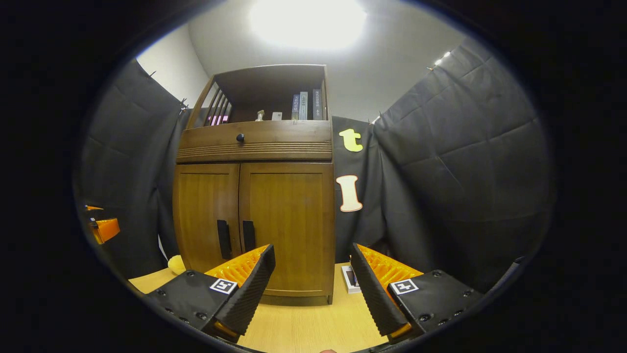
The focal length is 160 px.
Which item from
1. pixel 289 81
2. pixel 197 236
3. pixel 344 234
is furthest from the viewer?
pixel 344 234

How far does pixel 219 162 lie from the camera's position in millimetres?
426

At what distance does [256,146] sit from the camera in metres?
0.438

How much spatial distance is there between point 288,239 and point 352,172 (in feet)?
2.991

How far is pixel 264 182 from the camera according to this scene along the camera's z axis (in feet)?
1.427

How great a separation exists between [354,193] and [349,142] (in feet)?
1.618

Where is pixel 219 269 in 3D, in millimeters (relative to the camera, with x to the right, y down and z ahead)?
(-71, 77, 84)

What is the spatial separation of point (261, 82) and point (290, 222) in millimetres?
725

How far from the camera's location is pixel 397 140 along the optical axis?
40.30 inches

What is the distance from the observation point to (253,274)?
89 millimetres

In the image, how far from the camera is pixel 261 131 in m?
0.446

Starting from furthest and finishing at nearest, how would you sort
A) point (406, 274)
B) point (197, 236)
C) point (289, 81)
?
point (289, 81)
point (197, 236)
point (406, 274)

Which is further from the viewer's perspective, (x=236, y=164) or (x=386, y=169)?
(x=386, y=169)

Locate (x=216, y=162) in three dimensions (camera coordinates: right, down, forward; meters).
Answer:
(-0.309, -0.065, 0.423)

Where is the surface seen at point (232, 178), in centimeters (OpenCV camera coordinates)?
(-24.5, -0.5, 42.5)

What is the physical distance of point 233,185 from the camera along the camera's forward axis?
423 mm

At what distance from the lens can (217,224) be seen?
38.4 centimetres

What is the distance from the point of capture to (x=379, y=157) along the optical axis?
1.254 metres

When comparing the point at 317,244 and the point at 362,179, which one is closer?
the point at 317,244

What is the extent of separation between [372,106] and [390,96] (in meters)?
0.257

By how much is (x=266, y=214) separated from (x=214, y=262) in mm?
290

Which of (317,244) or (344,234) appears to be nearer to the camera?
(317,244)

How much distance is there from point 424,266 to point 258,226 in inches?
39.67
